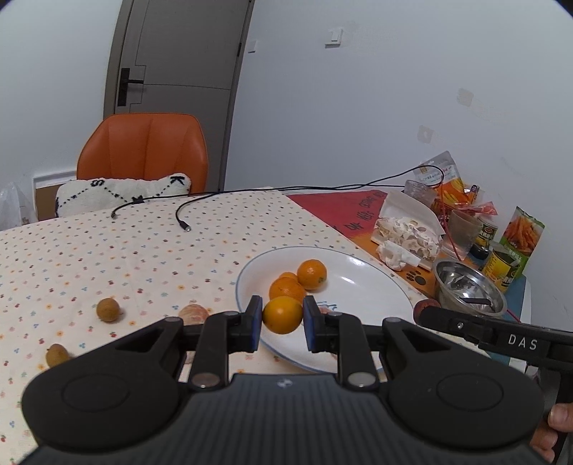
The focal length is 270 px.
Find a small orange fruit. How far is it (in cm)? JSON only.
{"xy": [311, 273], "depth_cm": 32.1}
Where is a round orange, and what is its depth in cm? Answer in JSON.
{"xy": [283, 312], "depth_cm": 13.2}
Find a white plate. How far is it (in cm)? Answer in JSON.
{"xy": [359, 289], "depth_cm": 34.2}
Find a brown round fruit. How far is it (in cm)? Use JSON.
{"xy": [108, 312], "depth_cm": 22.3}
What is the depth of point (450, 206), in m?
0.639
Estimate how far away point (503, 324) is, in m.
0.113
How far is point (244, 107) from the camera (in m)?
1.575
